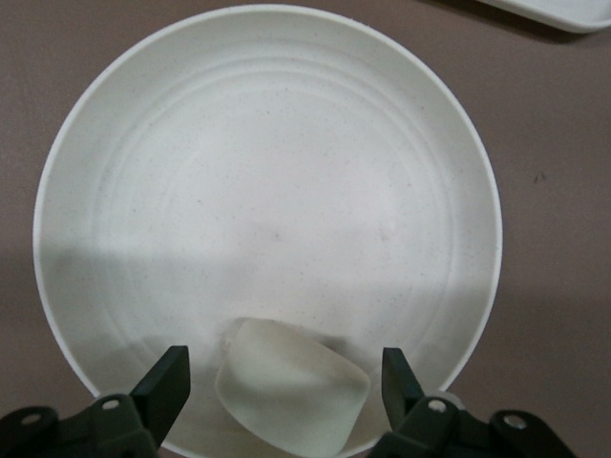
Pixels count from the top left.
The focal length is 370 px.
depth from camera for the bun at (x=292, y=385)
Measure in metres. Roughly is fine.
0.14 metres, roughly.
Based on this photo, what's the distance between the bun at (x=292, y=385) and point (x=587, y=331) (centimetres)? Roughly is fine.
Around 16 centimetres, point to point.
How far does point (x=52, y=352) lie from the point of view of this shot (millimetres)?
Looks like 167 millimetres.
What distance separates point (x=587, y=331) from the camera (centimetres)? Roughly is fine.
Roughly 19 centimetres.
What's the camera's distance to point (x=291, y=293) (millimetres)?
The camera is 178 millimetres from point (x=291, y=293).
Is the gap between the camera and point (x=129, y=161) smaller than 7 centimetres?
no
